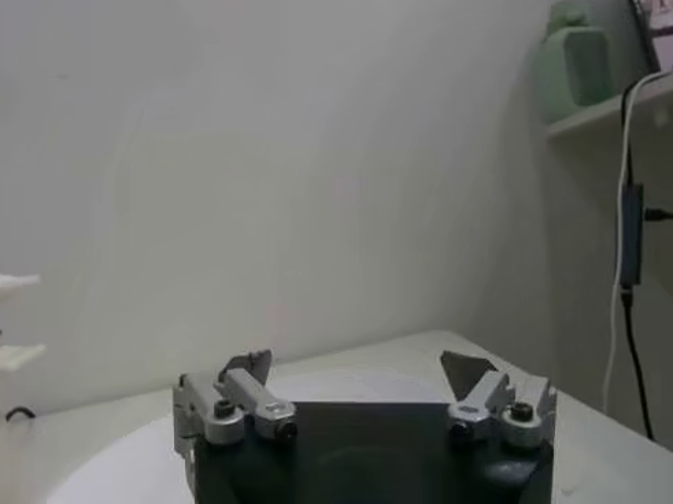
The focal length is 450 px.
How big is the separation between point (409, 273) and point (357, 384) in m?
0.245

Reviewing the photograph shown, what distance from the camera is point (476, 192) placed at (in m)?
0.739

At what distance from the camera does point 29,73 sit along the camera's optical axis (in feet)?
2.009

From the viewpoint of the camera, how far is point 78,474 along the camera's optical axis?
35.1cm

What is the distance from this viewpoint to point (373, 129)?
703mm

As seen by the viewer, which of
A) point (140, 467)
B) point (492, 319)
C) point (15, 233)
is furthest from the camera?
point (492, 319)

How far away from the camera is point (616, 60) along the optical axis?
0.773 meters

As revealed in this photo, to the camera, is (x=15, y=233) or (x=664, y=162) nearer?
(x=15, y=233)

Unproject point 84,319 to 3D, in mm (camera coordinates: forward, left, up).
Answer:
(632, 357, -96)

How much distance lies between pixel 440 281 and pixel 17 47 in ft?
2.297

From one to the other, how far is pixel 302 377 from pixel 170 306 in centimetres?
22.6

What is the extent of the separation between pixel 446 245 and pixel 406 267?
0.251 ft

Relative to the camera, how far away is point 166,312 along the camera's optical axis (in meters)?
0.651

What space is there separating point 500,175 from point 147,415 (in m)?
0.635

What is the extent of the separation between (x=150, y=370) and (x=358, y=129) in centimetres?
47.6

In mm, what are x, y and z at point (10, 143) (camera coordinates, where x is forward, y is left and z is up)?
(612, 448, 149)

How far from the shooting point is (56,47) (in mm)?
617

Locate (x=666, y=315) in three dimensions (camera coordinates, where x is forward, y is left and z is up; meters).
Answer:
(0.780, -0.581, -0.112)

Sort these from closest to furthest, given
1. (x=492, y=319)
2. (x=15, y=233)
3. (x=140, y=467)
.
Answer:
(x=140, y=467), (x=15, y=233), (x=492, y=319)

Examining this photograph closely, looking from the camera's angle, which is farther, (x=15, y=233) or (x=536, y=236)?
(x=536, y=236)

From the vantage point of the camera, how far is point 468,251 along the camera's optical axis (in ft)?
2.425

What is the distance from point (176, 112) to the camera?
2.116 ft

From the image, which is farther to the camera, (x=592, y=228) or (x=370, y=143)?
(x=592, y=228)
